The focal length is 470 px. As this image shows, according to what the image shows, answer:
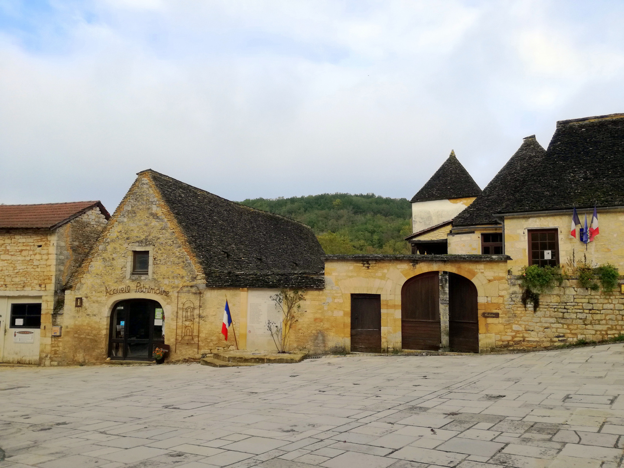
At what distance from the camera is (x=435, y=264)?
1459 centimetres

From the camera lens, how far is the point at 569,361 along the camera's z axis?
1103 cm

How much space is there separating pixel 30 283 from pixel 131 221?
14.9ft

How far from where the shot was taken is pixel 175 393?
1009 centimetres

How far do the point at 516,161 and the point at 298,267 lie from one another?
37.1 ft

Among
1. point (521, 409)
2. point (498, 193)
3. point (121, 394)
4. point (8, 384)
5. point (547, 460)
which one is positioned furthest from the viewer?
point (498, 193)

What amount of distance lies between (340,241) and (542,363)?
1248 inches

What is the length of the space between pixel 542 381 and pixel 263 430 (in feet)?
18.8

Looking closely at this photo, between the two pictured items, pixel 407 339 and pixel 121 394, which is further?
pixel 407 339

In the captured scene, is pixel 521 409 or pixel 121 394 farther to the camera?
pixel 121 394

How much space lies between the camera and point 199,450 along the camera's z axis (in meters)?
5.54

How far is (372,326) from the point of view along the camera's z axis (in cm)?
1501

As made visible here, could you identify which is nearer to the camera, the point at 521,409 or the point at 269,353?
the point at 521,409

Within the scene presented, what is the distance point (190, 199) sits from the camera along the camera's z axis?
19875mm

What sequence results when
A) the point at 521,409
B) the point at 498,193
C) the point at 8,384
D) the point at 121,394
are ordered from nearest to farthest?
the point at 521,409 → the point at 121,394 → the point at 8,384 → the point at 498,193

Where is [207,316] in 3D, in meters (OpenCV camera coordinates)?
(-3.56, 2.81, 16.17)

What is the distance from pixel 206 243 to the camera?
18.1 m

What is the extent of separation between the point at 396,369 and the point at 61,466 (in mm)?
8069

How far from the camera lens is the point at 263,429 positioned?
6.43 metres

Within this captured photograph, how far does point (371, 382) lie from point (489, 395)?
2.68 m

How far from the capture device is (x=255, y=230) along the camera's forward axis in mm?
23453

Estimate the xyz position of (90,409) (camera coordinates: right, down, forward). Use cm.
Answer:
(-409, 325, 873)

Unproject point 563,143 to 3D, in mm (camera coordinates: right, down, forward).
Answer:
(9010, -3257, 16969)
